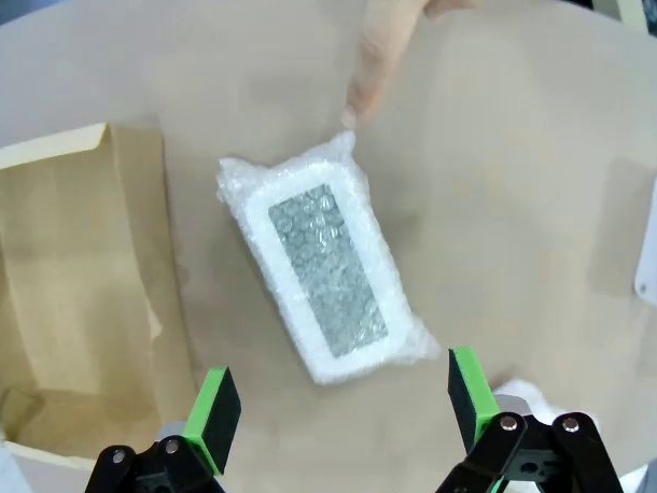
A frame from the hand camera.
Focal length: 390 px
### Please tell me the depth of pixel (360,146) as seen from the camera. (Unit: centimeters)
Approximately 28.4 cm

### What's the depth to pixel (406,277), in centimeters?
Approximately 30.8 cm

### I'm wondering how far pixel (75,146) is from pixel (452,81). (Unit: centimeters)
Approximately 26.6 cm

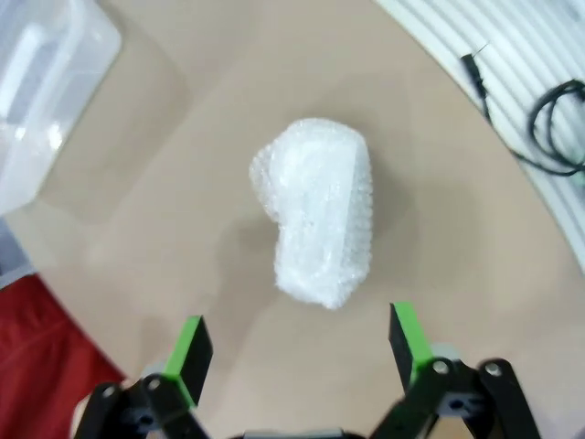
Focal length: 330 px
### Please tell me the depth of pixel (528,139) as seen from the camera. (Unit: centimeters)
Approximately 38.2 cm

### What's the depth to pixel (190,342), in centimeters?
Approximately 12.3 cm

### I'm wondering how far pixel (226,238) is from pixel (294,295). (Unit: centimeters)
Approximately 11.7 cm

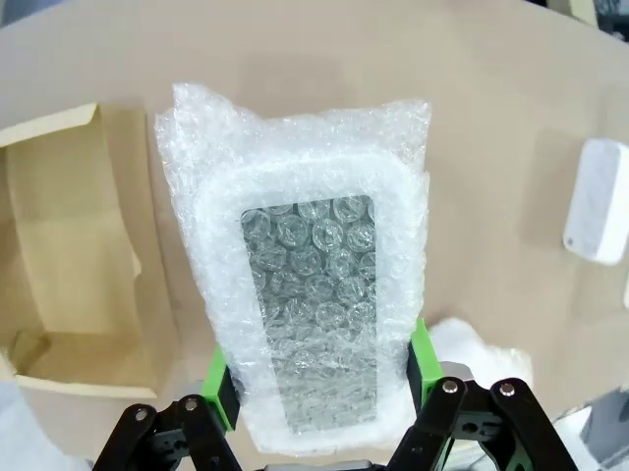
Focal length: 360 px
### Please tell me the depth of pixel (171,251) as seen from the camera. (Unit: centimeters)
Approximately 32.4 cm

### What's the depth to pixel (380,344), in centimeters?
Approximately 12.3 cm

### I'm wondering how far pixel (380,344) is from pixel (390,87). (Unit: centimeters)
Approximately 25.2 cm

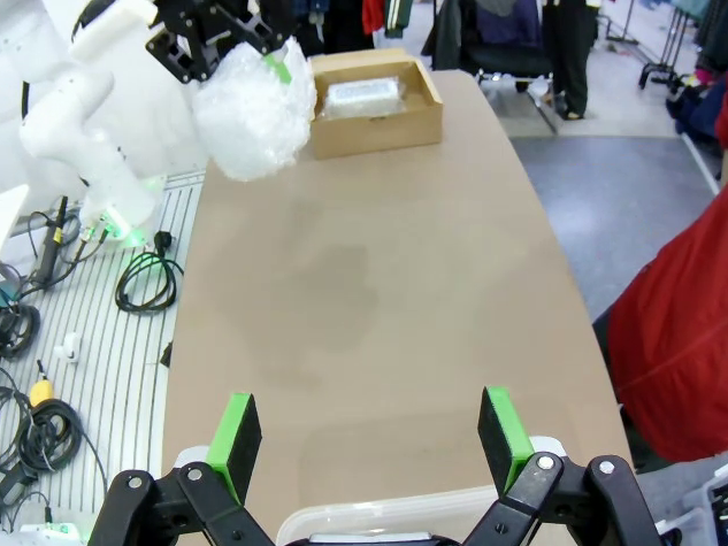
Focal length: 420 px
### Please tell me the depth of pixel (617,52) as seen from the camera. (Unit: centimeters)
Approximately 295.4 cm

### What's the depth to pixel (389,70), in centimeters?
Approximately 81.9 cm

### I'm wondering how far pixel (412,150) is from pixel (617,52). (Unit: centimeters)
Approximately 359.0 cm

